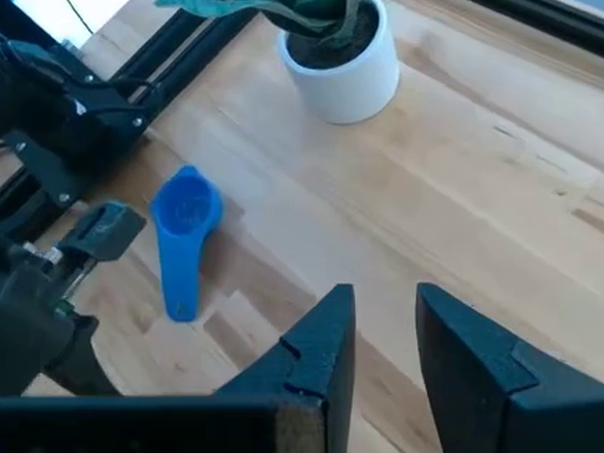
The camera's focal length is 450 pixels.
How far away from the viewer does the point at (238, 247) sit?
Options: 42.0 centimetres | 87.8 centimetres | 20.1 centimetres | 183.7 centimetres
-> 42.0 centimetres
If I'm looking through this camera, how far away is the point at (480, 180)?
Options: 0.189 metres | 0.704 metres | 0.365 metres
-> 0.365 metres
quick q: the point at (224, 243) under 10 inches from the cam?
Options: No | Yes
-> No
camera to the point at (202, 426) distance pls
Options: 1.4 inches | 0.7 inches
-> 1.4 inches
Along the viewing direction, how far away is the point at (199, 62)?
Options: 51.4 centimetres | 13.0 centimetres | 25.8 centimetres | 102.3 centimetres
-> 51.4 centimetres
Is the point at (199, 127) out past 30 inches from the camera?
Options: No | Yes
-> No
